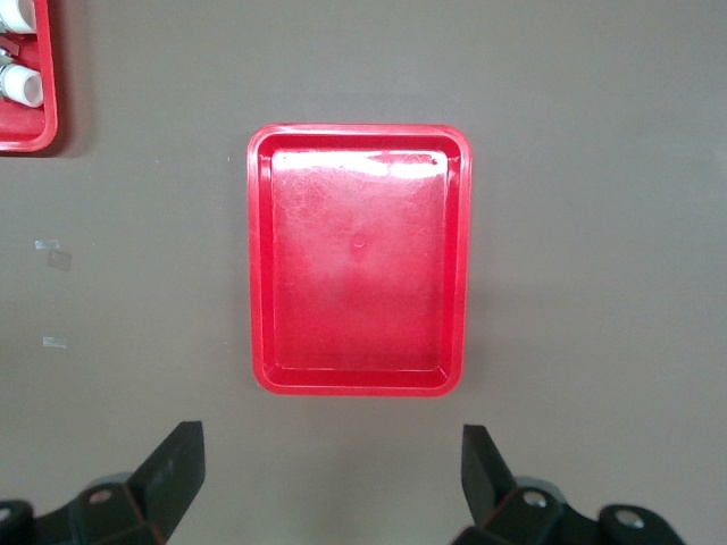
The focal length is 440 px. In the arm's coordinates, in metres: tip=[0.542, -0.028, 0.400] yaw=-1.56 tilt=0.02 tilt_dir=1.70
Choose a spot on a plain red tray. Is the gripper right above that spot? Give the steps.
Plain red tray: at (358, 261)
Spot straight below the gripper: (361, 283)
Error right in the image ≈ -0.004 m
Error up in the image ≈ 0.028 m
Image right, in the arm's axes = (cos(yaw), sin(yaw)) = (cos(-1.56), sin(-1.56)) = (0.011, -1.000)
Image up, in the arm's axes = (-sin(yaw), cos(yaw)) = (1.000, 0.011)
Move = error right · image right + error up · image up = -0.004 · (0.011, -1.000) + 0.028 · (1.000, 0.011) = (0.028, 0.004) m
Target = tip + move = (0.542, -0.028) + (0.028, 0.004) = (0.570, -0.024) m
Distance to move = √(0.028² + 0.004²) = 0.028 m
Lined up (within 0.02 m)? 0.028 ≥ 0.02, so no
